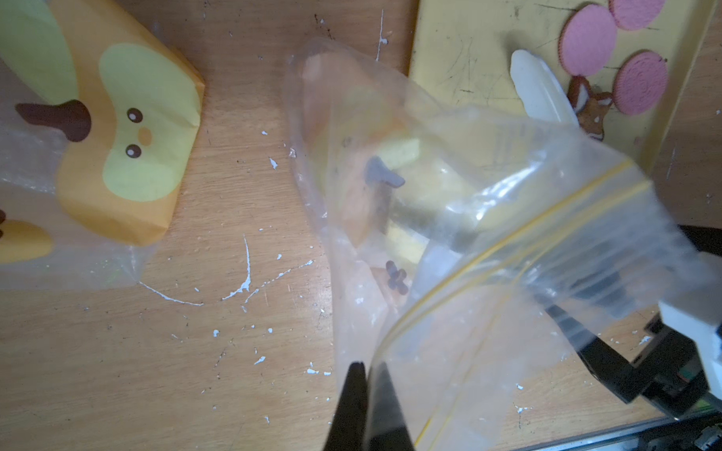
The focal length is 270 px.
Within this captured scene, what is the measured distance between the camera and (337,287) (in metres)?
0.232

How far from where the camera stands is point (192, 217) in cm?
20.3

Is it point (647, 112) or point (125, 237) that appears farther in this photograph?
point (647, 112)

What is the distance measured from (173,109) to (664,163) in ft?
1.322

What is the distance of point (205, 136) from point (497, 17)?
22.3 centimetres

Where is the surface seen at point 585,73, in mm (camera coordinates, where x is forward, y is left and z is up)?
(207, -176, 112)

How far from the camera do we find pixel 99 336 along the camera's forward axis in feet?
0.719

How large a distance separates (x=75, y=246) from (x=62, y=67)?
84mm

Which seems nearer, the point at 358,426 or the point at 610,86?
the point at 358,426

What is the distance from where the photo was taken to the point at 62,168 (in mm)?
135

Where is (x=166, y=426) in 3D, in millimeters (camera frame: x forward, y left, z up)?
(251, 184, -177)

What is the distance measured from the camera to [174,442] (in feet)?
0.846

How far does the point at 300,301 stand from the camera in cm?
23.4

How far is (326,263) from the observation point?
0.745ft

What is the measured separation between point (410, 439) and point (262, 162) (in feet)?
0.601

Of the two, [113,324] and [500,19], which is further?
[113,324]

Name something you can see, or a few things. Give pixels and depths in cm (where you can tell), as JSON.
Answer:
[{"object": "apple-print bag", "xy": [126, 149], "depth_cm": 15.3}, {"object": "clear resealable bag", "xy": [488, 230]}, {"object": "wooden table", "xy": [240, 190], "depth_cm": 20.2}]

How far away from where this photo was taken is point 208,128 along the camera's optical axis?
18.8 centimetres
